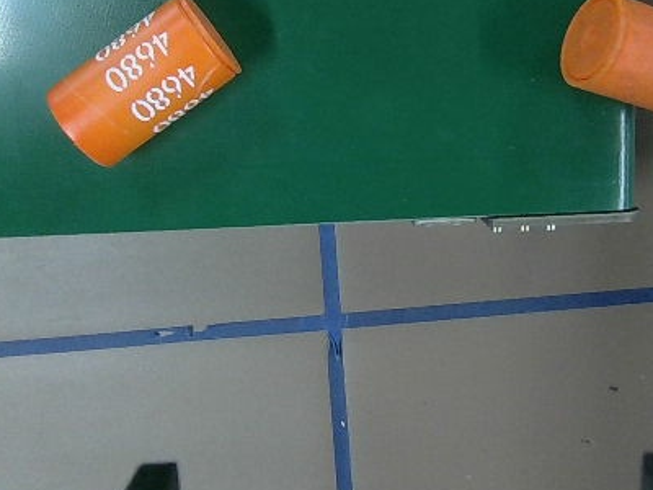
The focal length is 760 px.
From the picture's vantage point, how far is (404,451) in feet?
1.655

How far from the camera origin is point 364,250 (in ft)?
1.554

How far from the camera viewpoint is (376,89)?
384 mm

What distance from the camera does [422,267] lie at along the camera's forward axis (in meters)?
0.476

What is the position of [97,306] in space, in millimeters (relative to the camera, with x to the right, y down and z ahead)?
(-143, 38, 481)

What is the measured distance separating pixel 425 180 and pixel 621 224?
0.155 meters

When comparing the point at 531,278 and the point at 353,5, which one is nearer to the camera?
the point at 353,5

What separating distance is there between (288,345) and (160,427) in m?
0.099

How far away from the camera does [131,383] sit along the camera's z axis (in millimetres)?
493

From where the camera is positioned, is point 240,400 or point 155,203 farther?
point 240,400

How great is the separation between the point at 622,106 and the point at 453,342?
7.17 inches

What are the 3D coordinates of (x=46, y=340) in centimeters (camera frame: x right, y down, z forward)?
(-17.5, 6.0, 48.6)

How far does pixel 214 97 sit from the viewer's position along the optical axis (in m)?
0.386

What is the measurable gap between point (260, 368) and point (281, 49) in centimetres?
20.9

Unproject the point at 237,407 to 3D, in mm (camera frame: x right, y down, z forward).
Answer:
(-57, 104, 497)

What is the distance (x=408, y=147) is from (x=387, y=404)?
0.187 meters

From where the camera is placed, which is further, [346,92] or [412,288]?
[412,288]

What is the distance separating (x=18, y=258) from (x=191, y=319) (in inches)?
4.40

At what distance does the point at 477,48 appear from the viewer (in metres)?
0.380

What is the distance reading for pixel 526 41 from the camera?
1.246 feet

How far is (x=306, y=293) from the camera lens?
1.574 feet
